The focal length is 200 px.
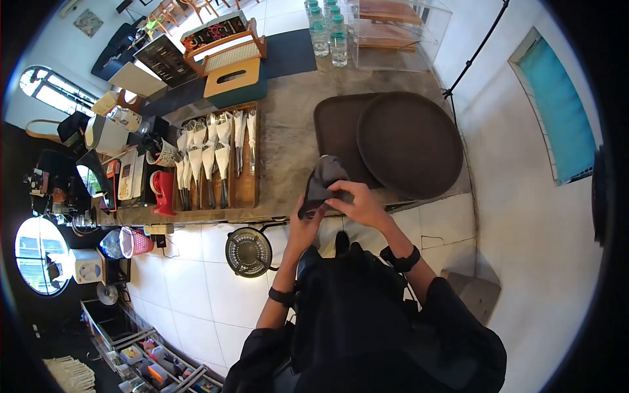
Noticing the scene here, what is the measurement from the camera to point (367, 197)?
1.253 feet

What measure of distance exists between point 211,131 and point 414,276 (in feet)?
2.40

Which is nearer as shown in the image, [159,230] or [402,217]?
[159,230]

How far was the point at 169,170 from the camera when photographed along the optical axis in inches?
26.97

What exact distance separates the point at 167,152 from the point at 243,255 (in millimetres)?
734

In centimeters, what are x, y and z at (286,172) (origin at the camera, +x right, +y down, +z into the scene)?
(-4.6, -7.2, 59.0)

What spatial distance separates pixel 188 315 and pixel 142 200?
1.88 metres

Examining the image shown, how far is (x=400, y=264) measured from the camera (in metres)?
0.38

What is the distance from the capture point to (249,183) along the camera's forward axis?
1.973 feet

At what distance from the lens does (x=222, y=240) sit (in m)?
1.65

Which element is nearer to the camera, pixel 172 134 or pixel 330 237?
pixel 172 134

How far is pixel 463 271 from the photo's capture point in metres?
1.31

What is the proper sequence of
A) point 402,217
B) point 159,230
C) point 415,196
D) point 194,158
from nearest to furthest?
point 415,196
point 194,158
point 159,230
point 402,217

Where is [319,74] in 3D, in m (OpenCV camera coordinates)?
(0.064, -0.433, 0.613)

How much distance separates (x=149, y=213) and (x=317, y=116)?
0.75 meters

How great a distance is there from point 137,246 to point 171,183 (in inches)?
68.56

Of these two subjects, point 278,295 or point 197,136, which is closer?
point 278,295

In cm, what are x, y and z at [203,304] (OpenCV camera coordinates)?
(-100.0, 110.0, 165.8)

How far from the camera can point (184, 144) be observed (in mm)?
629

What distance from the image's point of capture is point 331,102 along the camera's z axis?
56.9 cm

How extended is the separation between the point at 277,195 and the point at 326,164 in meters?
0.20

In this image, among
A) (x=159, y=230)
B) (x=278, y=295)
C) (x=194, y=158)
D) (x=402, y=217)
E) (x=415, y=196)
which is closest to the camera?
(x=278, y=295)

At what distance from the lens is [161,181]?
60.5 cm
